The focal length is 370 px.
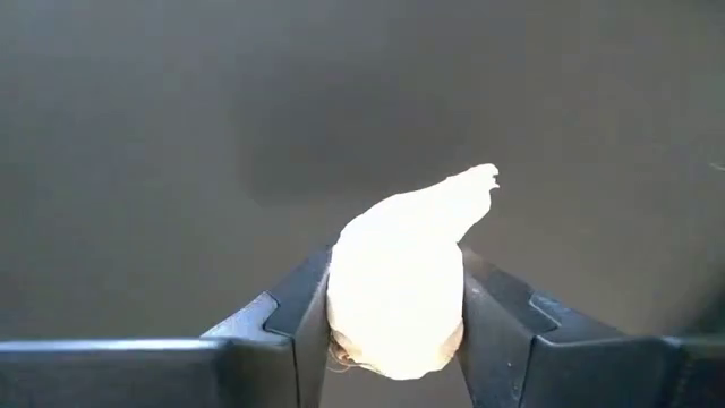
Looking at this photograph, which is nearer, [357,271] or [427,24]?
[357,271]

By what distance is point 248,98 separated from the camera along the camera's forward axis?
16.7cm

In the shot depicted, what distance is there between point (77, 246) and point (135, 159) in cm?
5.8

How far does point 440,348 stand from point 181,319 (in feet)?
0.553

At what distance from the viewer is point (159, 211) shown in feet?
0.596

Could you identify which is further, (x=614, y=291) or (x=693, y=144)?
(x=614, y=291)

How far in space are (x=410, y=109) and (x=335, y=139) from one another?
0.037m

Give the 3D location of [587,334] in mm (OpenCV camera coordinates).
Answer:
(36, 21, 58)

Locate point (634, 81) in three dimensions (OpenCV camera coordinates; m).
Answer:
(0.126, -0.056, 0.168)

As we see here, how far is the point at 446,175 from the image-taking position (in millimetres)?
179

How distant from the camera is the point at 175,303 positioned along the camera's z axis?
197mm

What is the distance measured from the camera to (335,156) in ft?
0.576

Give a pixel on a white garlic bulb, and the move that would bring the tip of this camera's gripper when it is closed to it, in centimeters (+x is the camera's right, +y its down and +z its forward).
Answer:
(399, 278), offset (-0.2, -0.2, -2.8)

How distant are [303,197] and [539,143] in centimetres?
11.7

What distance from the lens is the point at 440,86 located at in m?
0.167

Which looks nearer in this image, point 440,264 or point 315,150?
point 440,264

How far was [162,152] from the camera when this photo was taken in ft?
0.569

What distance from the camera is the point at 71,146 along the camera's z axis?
0.172m
